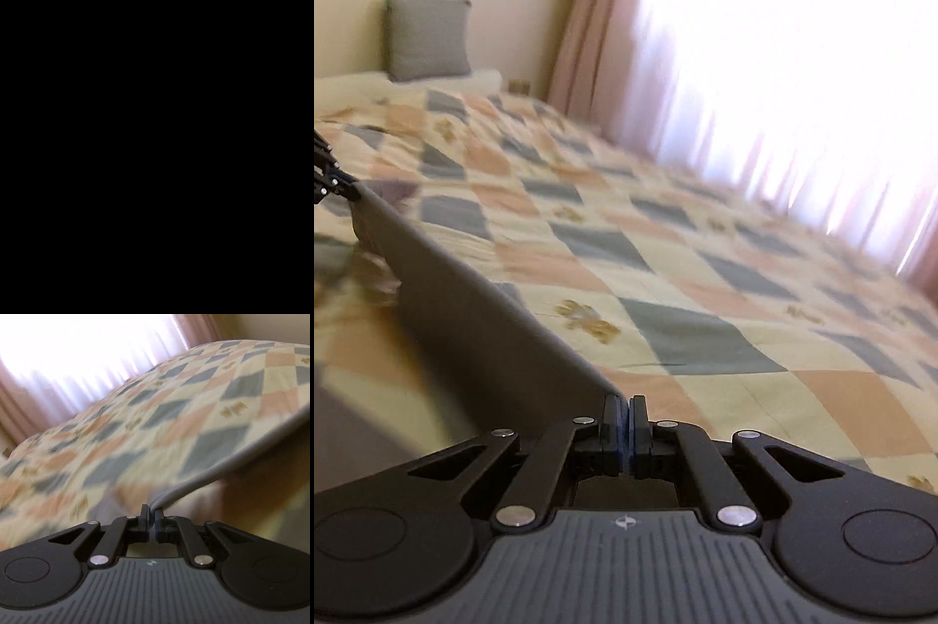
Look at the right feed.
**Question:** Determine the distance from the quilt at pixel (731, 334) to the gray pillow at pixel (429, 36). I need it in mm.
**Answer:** roughly 1588 millimeters

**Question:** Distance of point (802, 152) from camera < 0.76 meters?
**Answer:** no

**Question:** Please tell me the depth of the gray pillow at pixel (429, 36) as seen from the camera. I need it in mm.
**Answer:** Close to 1049 millimeters.

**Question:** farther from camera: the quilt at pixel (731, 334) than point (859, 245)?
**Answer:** no

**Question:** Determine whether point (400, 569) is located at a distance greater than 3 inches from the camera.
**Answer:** no

